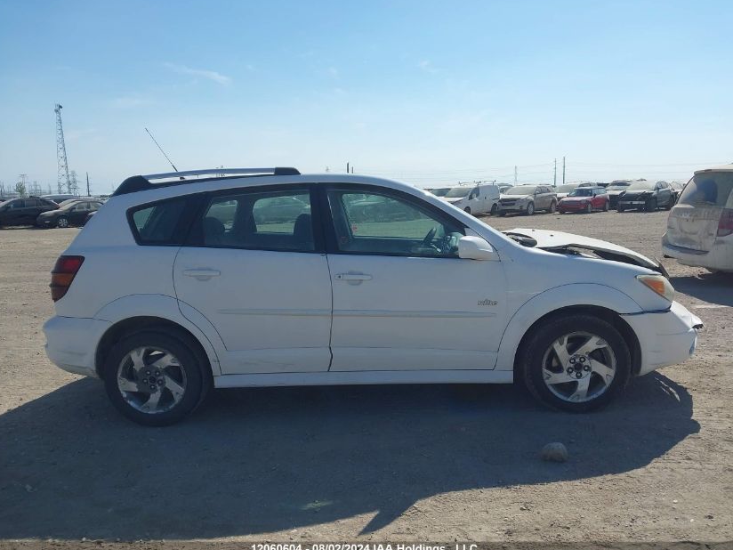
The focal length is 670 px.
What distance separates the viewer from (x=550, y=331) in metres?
4.80

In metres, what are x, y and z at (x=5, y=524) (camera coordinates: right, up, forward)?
(-1.95, -1.35, 3.61)

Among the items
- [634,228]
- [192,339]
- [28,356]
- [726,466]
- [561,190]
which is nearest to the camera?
[726,466]

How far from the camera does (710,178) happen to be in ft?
32.7

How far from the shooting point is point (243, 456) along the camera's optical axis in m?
4.38

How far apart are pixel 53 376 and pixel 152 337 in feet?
6.32

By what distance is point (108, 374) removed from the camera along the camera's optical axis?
4826 millimetres

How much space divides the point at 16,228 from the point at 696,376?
111 feet

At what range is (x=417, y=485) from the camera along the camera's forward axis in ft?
12.8

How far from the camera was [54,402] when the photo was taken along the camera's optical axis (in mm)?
5441

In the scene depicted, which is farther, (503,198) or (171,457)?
(503,198)

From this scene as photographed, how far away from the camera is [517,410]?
503cm

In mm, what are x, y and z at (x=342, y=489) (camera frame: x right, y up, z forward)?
(-137, -1247, 3894)

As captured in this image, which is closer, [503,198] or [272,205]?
[272,205]

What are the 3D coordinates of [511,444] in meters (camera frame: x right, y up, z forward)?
(0.96, -1.13, 4.43)

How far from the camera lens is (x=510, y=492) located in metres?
3.80

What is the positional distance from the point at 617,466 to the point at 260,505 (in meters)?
2.16

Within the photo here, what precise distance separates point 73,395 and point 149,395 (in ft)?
3.68

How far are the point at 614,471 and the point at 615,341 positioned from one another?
1108 millimetres

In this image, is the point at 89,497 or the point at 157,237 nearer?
the point at 89,497

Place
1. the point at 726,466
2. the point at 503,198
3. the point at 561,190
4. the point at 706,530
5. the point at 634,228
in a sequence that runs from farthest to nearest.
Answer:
1. the point at 561,190
2. the point at 503,198
3. the point at 634,228
4. the point at 726,466
5. the point at 706,530

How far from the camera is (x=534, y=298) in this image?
478 cm

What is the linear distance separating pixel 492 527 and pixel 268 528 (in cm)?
116
